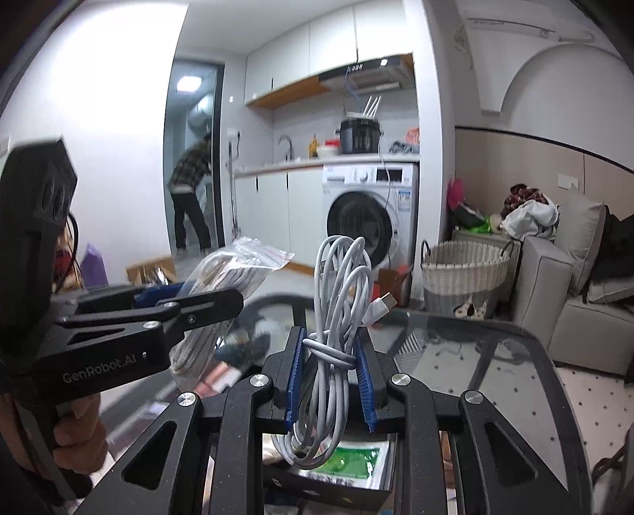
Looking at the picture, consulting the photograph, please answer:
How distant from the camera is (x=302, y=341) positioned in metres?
0.10

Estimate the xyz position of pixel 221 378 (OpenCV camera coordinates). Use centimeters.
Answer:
(-16.4, 16.0, 32.4)

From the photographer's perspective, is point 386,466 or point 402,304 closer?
point 386,466

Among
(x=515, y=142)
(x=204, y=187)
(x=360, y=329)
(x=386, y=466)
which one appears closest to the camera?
(x=360, y=329)

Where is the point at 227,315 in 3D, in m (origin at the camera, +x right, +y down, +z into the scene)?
(-0.057, 0.023, 0.128)

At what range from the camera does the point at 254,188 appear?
6.680 ft

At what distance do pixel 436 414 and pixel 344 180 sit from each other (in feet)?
4.74

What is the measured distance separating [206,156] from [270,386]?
2764 mm

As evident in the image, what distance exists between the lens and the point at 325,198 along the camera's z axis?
1.48 meters

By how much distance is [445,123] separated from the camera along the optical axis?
3.470 ft

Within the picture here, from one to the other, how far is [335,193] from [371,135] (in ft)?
1.48

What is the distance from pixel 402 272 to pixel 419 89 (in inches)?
41.09

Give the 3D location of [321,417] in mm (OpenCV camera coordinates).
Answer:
(-3, 61, 91)

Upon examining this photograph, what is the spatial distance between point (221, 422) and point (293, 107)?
2.75 meters

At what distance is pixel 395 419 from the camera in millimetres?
65

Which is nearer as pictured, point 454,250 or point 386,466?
point 386,466

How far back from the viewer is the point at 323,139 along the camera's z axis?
2.02m

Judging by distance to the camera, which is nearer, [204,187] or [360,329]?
[360,329]

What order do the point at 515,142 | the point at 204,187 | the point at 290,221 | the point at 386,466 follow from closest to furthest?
the point at 386,466 < the point at 515,142 < the point at 290,221 < the point at 204,187

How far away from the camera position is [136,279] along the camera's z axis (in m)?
1.09

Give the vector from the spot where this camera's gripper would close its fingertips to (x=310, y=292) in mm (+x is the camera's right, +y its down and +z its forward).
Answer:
(-123, 84, 1531)

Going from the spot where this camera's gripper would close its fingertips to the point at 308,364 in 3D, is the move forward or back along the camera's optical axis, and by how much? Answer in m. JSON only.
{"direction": "back", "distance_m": 0.027}

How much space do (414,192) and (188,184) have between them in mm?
2205

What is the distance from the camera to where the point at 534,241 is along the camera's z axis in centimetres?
91.2

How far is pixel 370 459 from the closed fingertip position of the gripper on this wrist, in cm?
16.2

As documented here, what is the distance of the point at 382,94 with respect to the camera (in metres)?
1.57

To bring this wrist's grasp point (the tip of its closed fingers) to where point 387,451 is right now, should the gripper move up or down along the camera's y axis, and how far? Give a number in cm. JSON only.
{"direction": "down", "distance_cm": 13.9}
